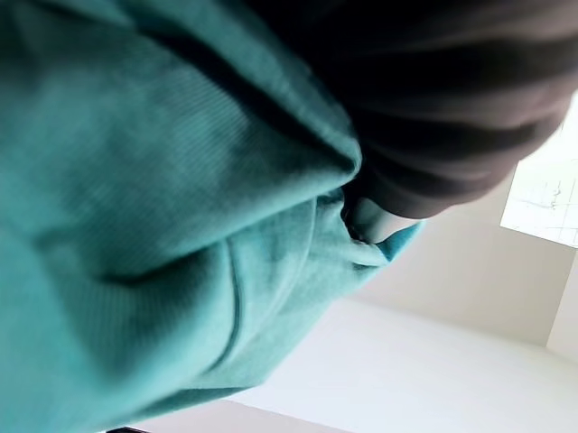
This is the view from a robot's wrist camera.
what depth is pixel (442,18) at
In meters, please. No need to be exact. I'd estimate 0.05 m.
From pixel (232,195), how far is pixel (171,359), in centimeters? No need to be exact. It's about 4 cm.
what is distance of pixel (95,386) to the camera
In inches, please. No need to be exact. About 2 in from the camera.
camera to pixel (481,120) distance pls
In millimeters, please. Around 60 mm.
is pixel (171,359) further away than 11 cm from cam No.
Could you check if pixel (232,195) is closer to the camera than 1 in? No.
